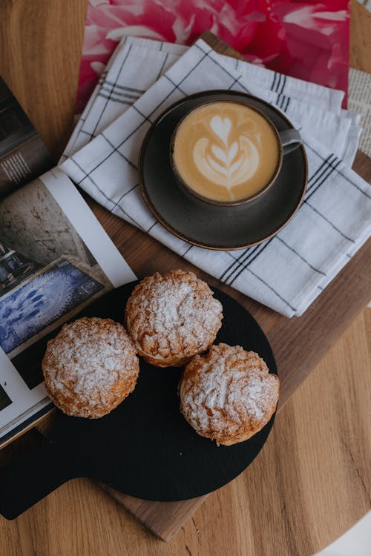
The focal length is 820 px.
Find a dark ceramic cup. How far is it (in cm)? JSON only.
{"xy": [283, 146], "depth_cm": 75.8}
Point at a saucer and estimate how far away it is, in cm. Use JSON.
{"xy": [204, 213], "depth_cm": 76.7}
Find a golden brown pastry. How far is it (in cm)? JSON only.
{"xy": [228, 394], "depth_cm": 70.2}
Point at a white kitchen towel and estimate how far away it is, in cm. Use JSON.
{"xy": [122, 85], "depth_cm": 81.5}
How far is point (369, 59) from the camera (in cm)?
86.5
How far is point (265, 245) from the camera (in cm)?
78.5
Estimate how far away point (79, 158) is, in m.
0.782
